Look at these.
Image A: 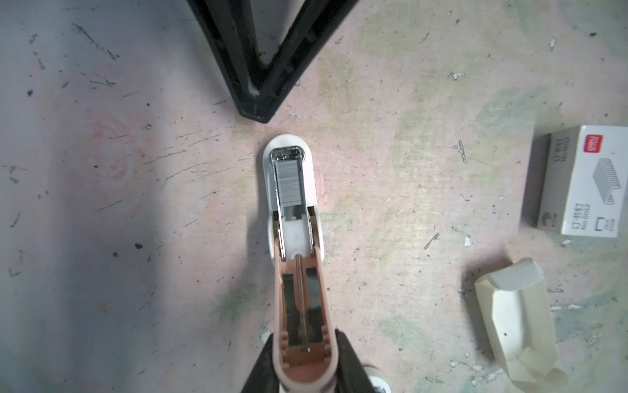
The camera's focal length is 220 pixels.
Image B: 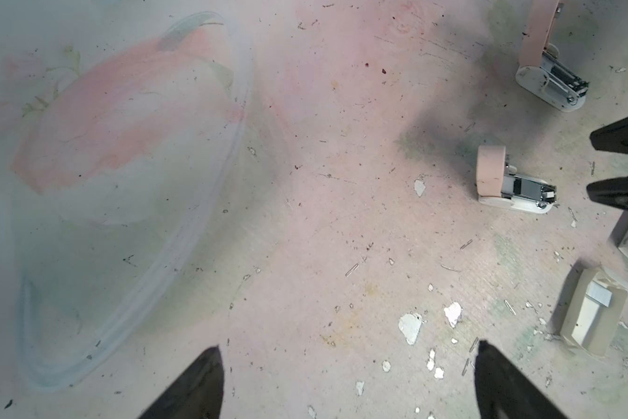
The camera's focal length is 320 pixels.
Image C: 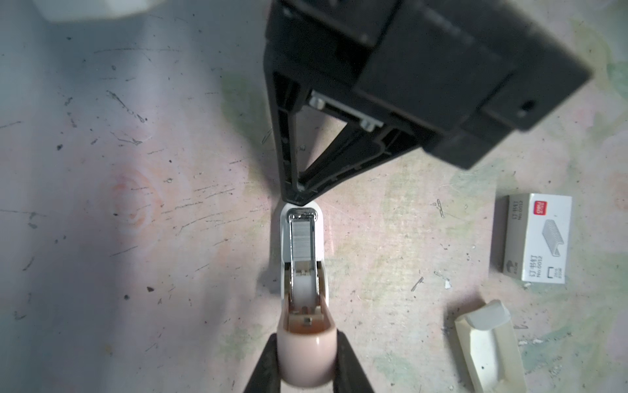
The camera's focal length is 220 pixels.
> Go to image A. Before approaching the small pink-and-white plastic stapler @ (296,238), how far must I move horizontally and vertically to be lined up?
Left by 0.4 centimeters; up by 2.7 centimeters
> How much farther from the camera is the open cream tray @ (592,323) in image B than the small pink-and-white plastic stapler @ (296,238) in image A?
14.1 centimeters
